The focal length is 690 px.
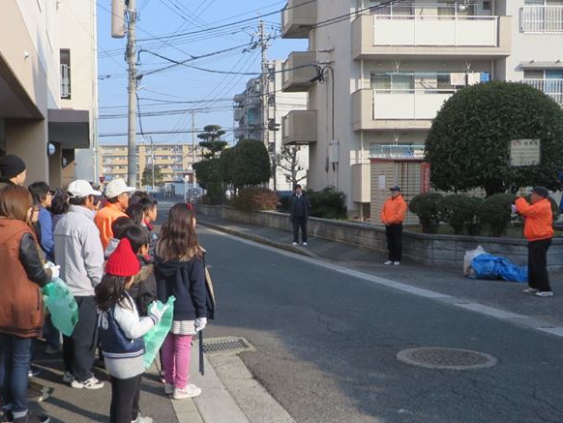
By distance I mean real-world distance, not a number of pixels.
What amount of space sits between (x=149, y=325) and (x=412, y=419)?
2259 millimetres

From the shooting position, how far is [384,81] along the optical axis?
27532mm

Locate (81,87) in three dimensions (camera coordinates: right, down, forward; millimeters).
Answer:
(-8159, -5066, 27484)

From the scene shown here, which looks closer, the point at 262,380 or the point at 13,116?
the point at 262,380

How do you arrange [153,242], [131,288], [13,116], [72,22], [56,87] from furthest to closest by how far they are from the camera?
1. [72,22]
2. [56,87]
3. [13,116]
4. [153,242]
5. [131,288]

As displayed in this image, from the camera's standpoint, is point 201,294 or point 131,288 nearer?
point 131,288

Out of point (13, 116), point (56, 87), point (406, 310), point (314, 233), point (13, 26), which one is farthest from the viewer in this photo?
point (314, 233)

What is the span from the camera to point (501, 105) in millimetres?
16162

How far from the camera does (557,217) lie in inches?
679

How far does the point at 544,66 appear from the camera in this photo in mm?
28459

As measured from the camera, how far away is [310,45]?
109 feet

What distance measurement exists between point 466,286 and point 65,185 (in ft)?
59.6

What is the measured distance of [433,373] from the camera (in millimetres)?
6621

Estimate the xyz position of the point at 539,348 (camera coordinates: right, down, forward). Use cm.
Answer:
(276, 149, 768)

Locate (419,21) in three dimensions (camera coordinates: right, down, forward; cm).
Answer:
(510, -708, 2643)

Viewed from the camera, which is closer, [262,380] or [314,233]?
[262,380]

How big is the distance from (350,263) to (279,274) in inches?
122

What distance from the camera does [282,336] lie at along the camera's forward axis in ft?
27.1

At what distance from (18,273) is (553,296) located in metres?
9.05

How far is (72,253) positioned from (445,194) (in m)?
12.8

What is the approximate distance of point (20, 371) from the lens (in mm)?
4730

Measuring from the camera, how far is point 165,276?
5572 millimetres

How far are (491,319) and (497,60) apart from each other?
2081 centimetres
